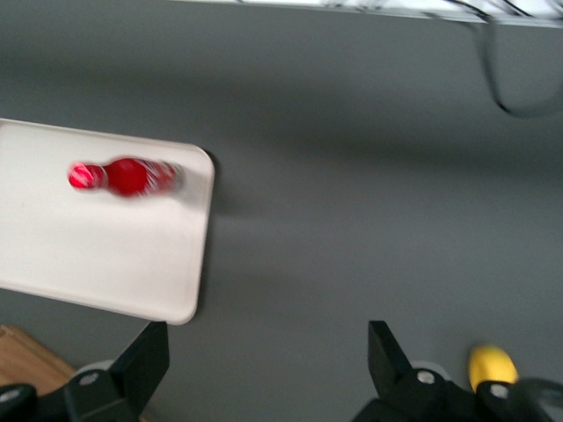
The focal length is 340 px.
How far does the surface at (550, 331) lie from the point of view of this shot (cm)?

46.9 centimetres.

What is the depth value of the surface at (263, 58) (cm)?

47.8 centimetres.

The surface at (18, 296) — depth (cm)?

53.8 centimetres.

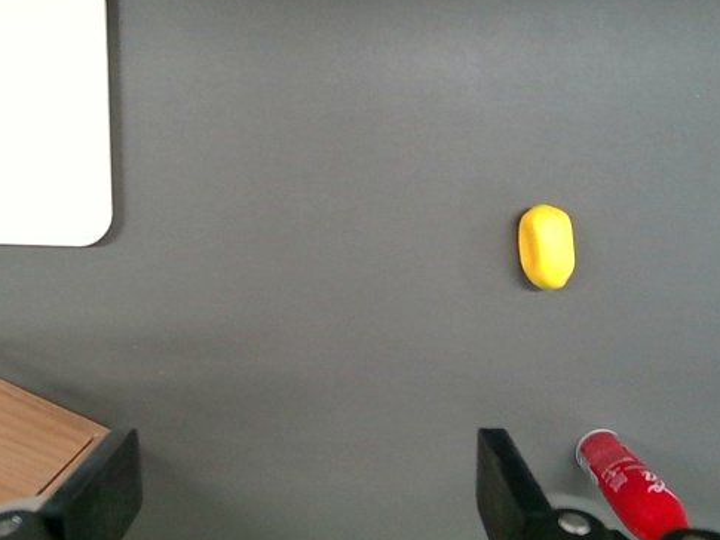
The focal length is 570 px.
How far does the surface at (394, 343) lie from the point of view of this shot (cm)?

59.7 centimetres.

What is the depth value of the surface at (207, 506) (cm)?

62.2 centimetres.

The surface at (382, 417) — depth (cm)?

61.2 centimetres.

